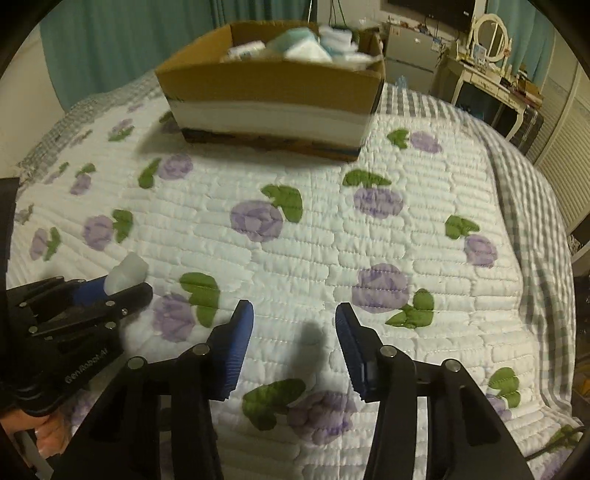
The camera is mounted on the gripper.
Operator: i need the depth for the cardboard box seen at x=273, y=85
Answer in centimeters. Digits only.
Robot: 15.7
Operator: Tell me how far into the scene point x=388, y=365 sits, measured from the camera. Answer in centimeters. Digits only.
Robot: 6.4
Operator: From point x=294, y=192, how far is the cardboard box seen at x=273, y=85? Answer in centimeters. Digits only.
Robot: 10.2
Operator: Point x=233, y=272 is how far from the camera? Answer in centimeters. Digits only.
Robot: 17.2
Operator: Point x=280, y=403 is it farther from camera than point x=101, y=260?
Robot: no
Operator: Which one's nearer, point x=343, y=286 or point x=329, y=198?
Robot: point x=343, y=286
